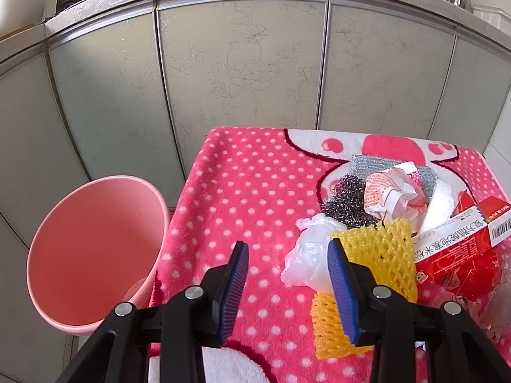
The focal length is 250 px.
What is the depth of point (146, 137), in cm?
58.8
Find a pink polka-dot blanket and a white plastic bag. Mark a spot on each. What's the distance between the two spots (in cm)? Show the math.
Pink polka-dot blanket: pixel (246, 192), depth ≈ 26.9 cm
White plastic bag: pixel (307, 260), depth ≈ 16.1 cm
Offset in the image plane ≈ 7.2 cm
Depth offset = 26.9 − 16.1 = 10.8 cm
Distance = √(offset in the image plane² + depth offset²) = √(7.2² + 10.8²) = 13.0 cm
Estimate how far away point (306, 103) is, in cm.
59.3
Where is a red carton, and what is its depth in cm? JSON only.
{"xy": [469, 239], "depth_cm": 14.6}
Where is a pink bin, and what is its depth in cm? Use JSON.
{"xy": [91, 251], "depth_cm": 28.3}
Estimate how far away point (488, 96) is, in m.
0.60
